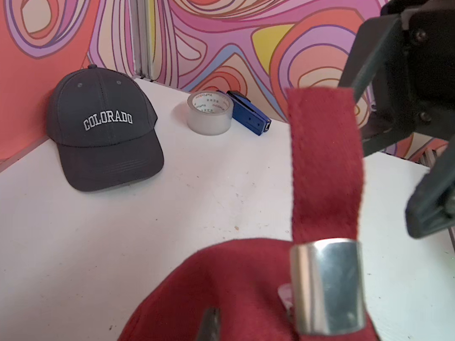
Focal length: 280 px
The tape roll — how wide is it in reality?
90mm
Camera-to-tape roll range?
614mm
